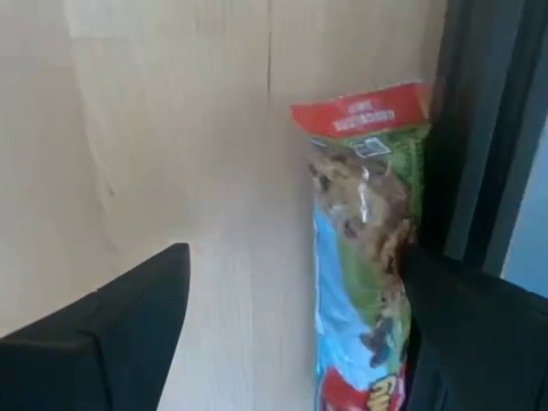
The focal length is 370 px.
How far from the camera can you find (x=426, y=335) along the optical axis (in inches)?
3.65

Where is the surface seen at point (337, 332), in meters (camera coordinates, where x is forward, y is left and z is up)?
(0.118, -0.020, -0.040)

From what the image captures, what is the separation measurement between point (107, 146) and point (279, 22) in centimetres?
6.3

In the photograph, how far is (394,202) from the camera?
102 mm

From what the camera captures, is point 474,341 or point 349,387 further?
point 349,387

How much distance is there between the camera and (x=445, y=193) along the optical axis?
0.355ft

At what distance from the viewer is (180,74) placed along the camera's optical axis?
10.6cm

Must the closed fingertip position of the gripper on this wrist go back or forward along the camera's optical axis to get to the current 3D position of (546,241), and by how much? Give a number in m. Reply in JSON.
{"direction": "forward", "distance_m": 0.020}

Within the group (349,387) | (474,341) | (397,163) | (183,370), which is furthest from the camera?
(183,370)

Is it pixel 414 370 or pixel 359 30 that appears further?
pixel 414 370

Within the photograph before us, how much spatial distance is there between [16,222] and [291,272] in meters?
0.09

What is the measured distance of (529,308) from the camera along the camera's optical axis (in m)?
0.07

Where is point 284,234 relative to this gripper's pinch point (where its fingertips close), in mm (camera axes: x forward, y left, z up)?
(18, 2, 8)

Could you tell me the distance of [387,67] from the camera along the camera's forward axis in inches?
4.32

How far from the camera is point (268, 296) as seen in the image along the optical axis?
136 millimetres

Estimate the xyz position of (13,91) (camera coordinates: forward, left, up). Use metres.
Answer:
(0.103, 0.076, 0.033)

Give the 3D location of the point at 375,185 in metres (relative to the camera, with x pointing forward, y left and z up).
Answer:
(0.099, -0.027, 0.005)

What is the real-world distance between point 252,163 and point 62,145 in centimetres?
5.9

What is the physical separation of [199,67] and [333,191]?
0.05 m

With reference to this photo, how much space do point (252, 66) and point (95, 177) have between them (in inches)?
2.36

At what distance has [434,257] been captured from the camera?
0.10 meters

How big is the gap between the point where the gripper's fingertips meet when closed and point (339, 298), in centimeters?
1.7

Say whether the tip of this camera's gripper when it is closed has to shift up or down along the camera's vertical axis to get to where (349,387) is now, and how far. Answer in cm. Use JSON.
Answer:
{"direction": "down", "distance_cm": 4.3}

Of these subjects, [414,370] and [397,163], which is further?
[414,370]

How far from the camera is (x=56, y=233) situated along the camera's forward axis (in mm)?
121

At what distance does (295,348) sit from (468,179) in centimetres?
8.8

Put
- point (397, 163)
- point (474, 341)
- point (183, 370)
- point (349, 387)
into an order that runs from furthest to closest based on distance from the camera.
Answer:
point (183, 370) > point (349, 387) > point (397, 163) > point (474, 341)
